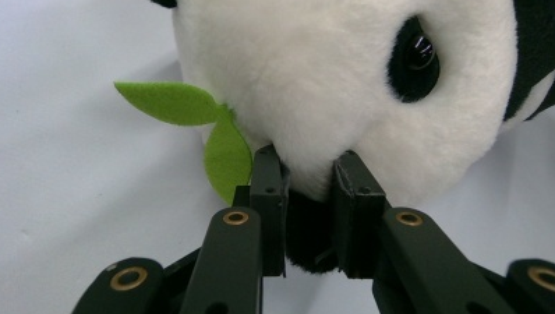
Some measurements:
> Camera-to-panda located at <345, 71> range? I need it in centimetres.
10.4
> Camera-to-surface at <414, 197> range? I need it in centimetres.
10.6
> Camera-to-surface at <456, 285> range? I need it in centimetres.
5.2
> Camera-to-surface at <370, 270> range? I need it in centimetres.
8.1
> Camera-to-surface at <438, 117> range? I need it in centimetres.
11.5
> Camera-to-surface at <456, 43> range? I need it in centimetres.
10.9
